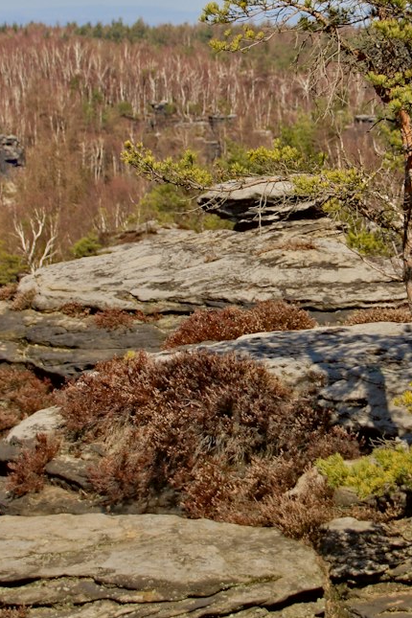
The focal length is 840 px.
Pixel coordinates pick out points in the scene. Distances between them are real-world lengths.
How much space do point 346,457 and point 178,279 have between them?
9.63m

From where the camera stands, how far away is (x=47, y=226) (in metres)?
73.6

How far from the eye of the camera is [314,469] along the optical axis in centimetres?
1140

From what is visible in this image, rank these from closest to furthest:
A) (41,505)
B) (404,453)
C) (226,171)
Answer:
(404,453) → (226,171) → (41,505)

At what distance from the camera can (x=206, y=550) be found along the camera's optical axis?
33.4ft

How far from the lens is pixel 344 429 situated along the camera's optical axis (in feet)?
39.9

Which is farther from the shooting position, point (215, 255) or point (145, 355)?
point (215, 255)

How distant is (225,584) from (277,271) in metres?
10.7

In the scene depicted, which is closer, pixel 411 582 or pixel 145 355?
pixel 411 582

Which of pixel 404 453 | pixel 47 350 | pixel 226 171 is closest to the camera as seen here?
pixel 404 453

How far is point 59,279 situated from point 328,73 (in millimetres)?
14050

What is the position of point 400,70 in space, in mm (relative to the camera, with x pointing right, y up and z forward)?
(2293, 2811, 9494)

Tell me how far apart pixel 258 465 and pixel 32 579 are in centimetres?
341

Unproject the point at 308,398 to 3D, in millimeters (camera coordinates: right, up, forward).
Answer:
(1591, -1353, 13072)

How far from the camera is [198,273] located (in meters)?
20.6

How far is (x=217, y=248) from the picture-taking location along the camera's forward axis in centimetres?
2185

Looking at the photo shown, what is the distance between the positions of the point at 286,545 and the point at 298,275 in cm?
971

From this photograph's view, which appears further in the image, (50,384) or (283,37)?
(50,384)

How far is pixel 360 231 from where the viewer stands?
10.5 m

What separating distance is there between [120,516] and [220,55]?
6.02 metres

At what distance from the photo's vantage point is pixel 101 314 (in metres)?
20.3

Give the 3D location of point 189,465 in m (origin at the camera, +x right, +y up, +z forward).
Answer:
(-0.22, -2.27, 12.78)

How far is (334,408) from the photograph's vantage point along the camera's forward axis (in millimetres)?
12750
